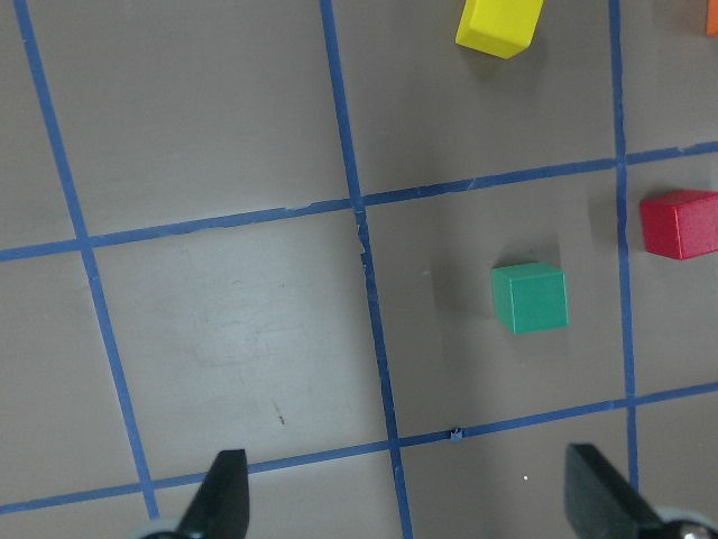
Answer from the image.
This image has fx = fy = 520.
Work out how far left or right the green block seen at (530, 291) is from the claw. Probably 128 millimeters right.
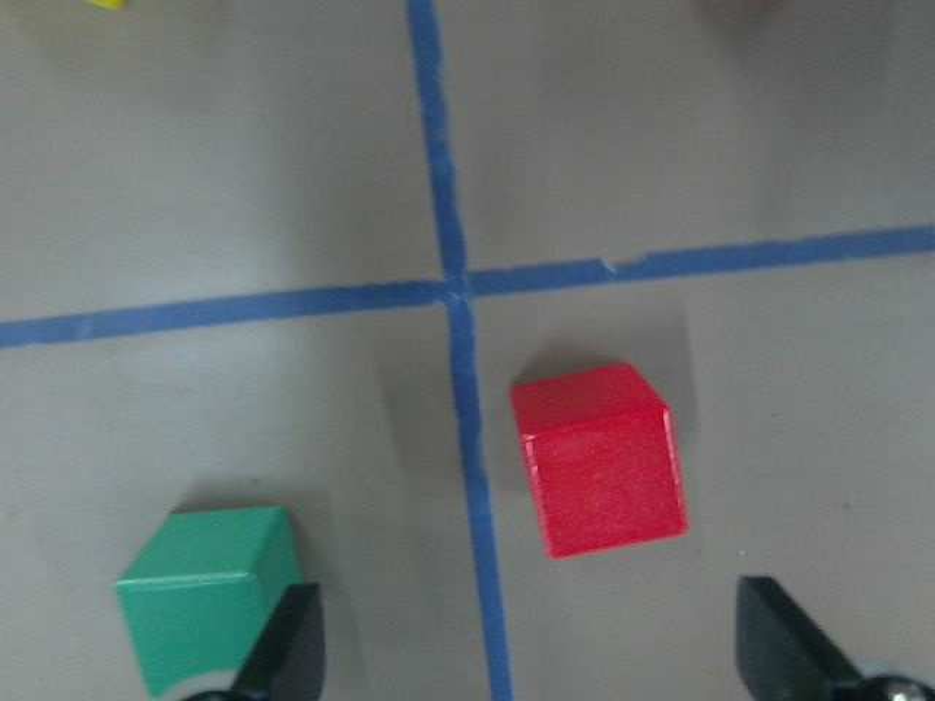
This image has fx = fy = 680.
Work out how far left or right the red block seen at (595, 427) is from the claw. Probably 27 millimeters right.
